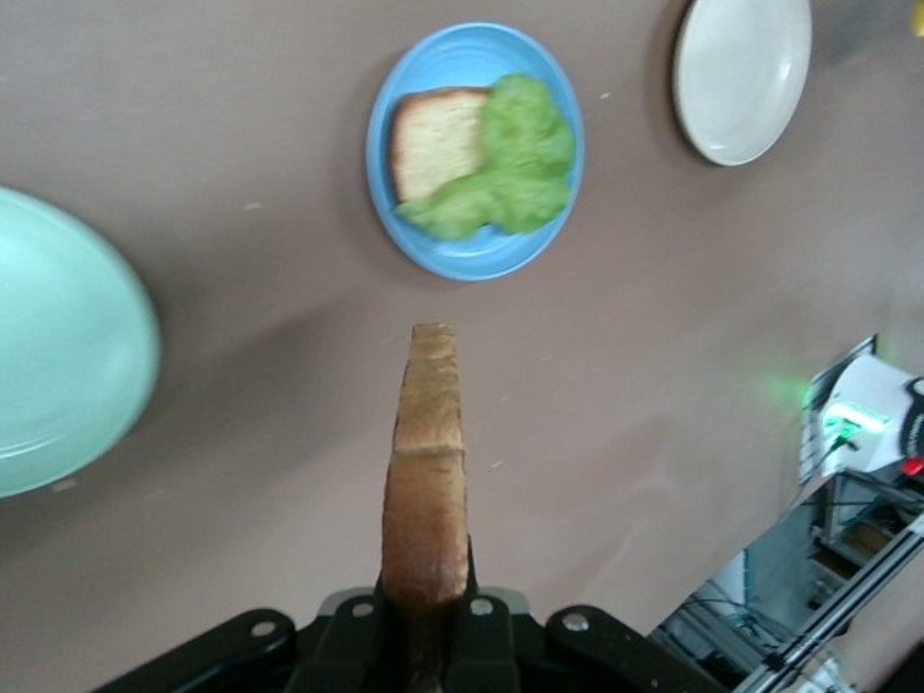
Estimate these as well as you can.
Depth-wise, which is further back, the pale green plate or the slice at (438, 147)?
The slice.
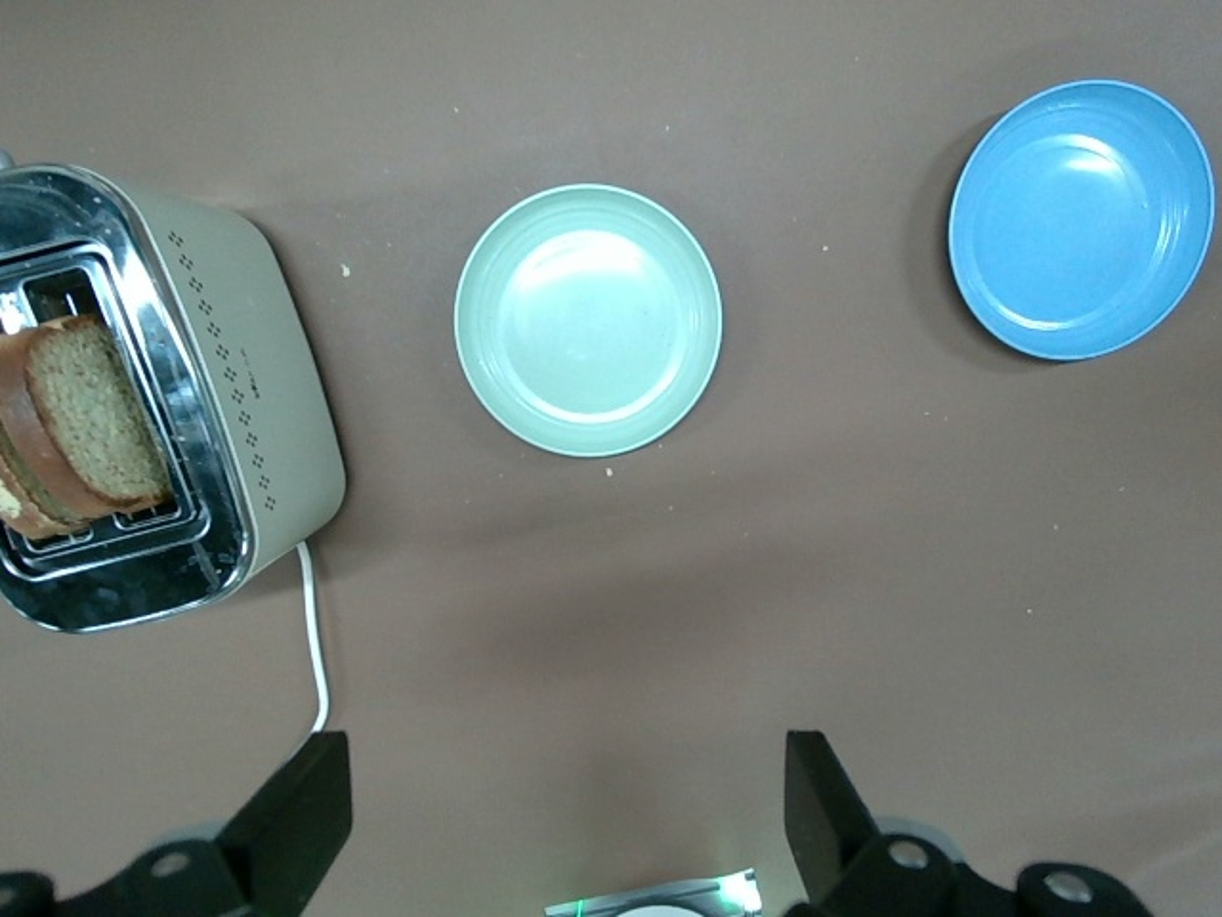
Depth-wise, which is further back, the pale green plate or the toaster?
The pale green plate.
